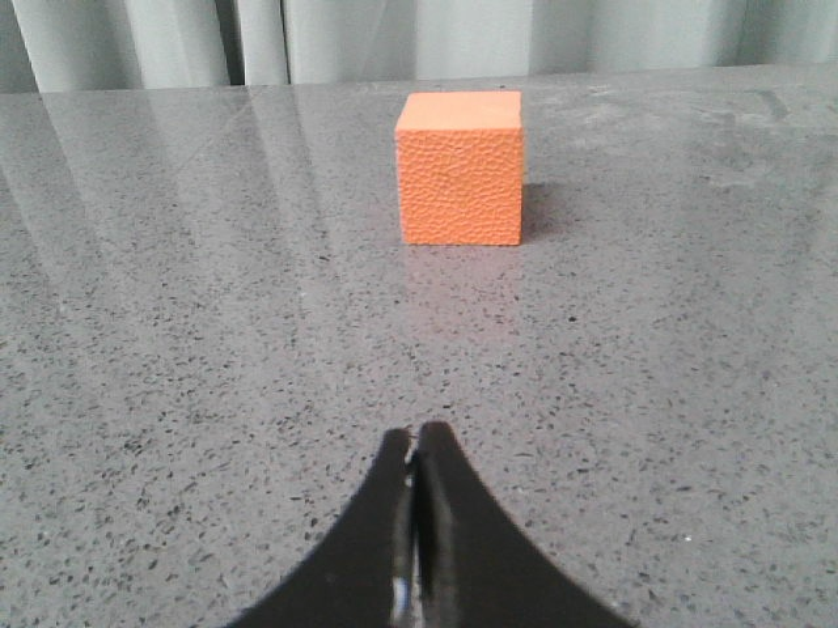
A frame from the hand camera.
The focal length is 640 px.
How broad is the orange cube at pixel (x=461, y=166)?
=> 2.3 in.
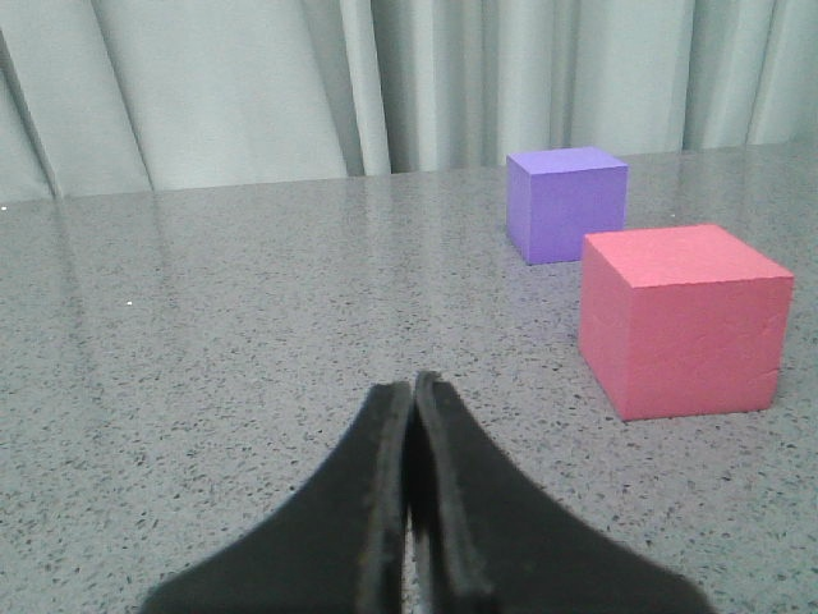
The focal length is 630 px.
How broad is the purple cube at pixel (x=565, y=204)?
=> 3.1 in.
